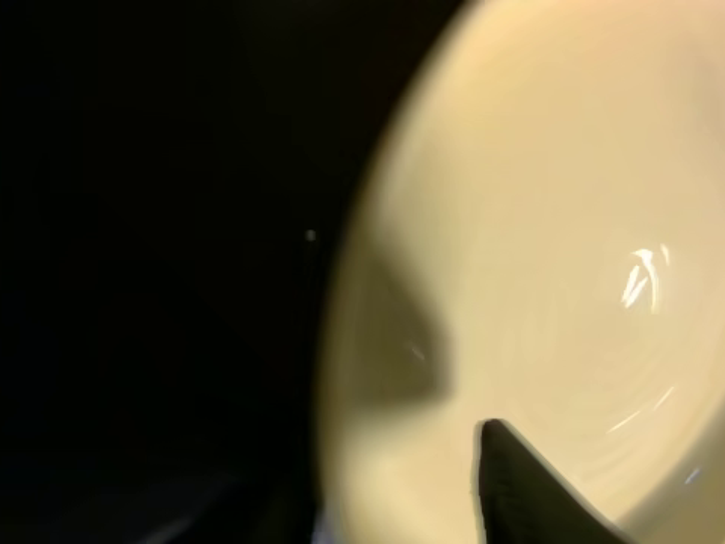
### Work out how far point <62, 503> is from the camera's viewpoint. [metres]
0.078 m.

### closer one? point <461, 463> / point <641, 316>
Point <461, 463>.

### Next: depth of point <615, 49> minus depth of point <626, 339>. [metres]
-0.029 m.

